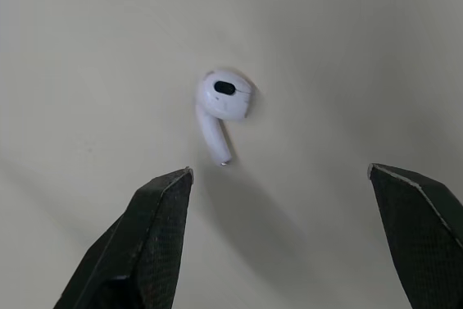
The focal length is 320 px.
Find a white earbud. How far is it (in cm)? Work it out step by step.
Position in the image: (223, 93)
Edges: (207, 144), (231, 72)
Apparent size = sqrt((231 - 207)^2 + (144 - 72)^2) = 76 px
Physical size ≈ 2.5 cm
Distance from the camera = focal length * physical size / apparent size = 320 * 2.5 / 76 = 10.5 cm
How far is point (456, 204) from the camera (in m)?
0.07
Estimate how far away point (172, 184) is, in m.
0.08
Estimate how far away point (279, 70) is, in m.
0.10
